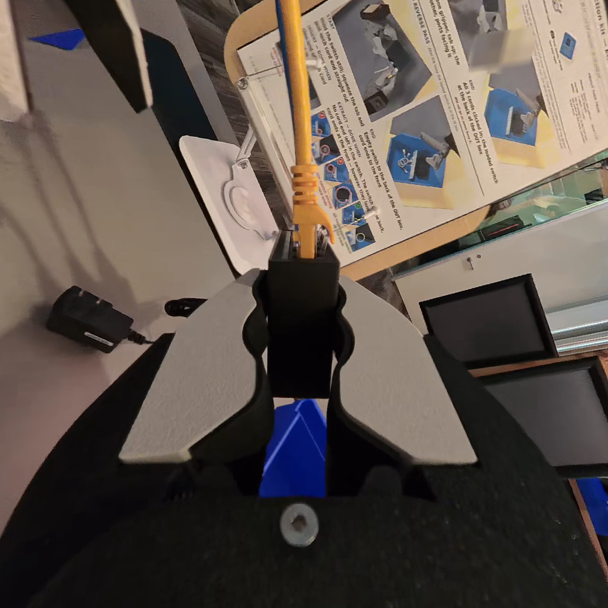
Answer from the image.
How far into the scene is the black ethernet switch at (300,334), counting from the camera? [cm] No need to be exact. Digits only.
11
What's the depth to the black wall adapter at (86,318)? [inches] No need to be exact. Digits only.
10
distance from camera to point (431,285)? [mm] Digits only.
3973
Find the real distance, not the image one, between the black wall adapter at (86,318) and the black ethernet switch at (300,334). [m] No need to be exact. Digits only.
0.22
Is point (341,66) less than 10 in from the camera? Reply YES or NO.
NO
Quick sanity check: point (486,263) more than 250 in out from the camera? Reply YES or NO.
NO
